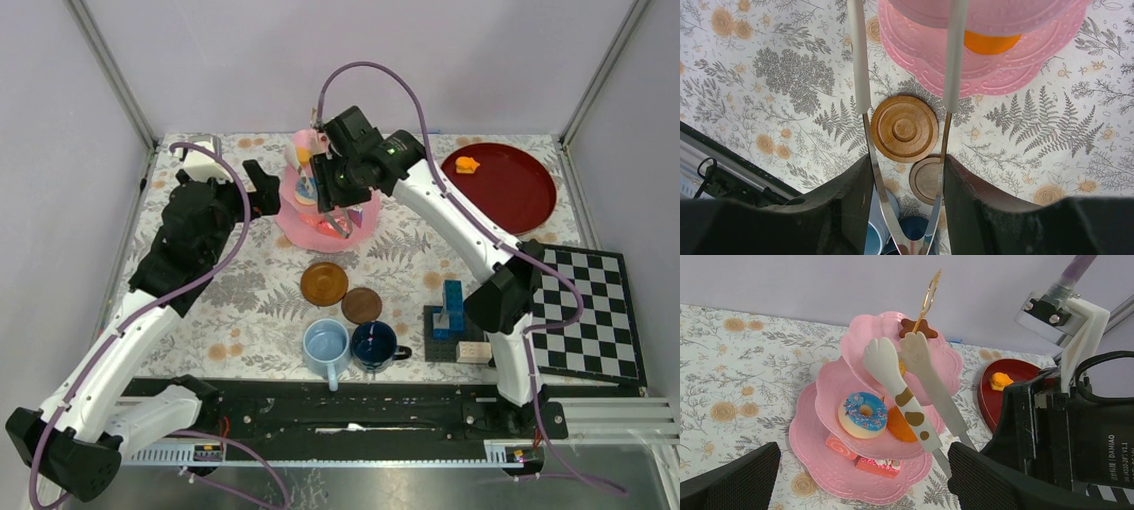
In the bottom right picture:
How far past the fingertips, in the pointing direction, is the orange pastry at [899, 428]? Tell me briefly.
Looks like 0.160 meters.
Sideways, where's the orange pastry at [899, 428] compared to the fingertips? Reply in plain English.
Roughly 0.044 meters to the right for the orange pastry at [899, 428].
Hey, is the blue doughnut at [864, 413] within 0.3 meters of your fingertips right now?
Yes
